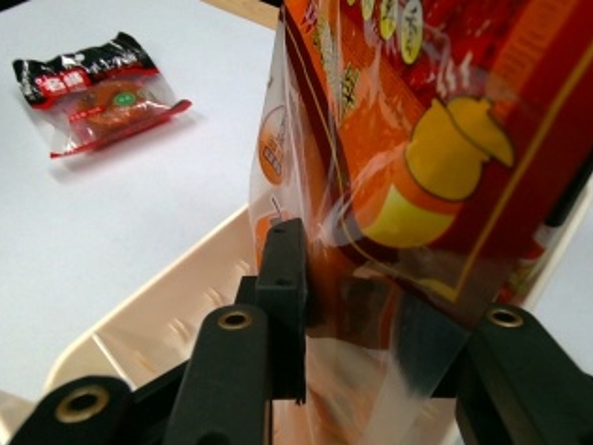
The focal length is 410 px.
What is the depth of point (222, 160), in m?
0.33
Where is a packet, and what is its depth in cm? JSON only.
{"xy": [98, 91], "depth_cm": 35.3}
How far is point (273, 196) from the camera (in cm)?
15.5
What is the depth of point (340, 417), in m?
0.09
